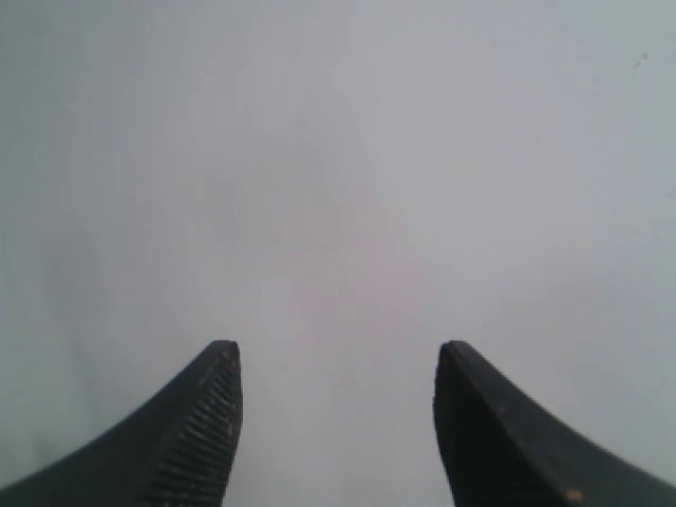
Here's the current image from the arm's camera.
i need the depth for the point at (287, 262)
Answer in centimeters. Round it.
56
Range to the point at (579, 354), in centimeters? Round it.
45
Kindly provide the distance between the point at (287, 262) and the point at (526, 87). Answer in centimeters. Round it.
29
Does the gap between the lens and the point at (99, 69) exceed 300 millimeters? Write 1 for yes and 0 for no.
1
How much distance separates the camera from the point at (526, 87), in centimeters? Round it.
46
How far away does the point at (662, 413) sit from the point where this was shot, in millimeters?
432
